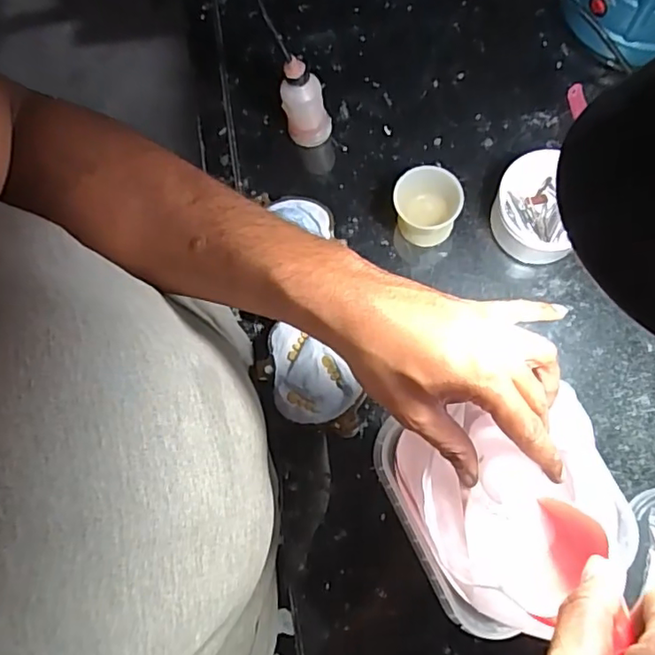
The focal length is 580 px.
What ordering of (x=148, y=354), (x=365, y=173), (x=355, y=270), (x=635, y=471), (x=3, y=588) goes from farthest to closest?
(x=365, y=173) → (x=635, y=471) → (x=355, y=270) → (x=148, y=354) → (x=3, y=588)

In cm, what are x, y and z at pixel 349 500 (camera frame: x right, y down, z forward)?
(2.2, 15.5, 52.4)

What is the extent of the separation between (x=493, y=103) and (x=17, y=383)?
525 millimetres

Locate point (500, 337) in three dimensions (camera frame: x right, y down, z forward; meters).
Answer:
(0.101, 0.006, 0.325)

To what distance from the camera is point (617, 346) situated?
515 mm

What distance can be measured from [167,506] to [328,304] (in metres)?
0.123

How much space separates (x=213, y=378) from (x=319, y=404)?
193 millimetres

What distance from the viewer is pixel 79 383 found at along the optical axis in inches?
8.89

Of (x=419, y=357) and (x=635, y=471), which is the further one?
(x=635, y=471)

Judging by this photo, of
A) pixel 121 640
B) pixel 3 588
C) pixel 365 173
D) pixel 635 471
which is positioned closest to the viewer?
pixel 3 588

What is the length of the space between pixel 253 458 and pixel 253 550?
2.00 inches

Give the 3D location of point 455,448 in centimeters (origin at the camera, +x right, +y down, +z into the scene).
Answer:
(7.5, 7.0, 33.0)

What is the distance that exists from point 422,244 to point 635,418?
0.839ft

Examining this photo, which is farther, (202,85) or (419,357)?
(202,85)

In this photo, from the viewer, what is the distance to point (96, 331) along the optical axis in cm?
24.0

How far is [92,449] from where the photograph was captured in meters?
0.227

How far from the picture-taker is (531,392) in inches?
12.71

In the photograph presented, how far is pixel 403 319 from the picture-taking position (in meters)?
0.305

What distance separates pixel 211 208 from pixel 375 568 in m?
0.347

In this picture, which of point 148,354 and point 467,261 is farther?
point 467,261

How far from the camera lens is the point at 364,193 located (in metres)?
0.577

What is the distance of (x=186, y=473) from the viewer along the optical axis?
27.7 cm

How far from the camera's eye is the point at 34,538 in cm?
19.4
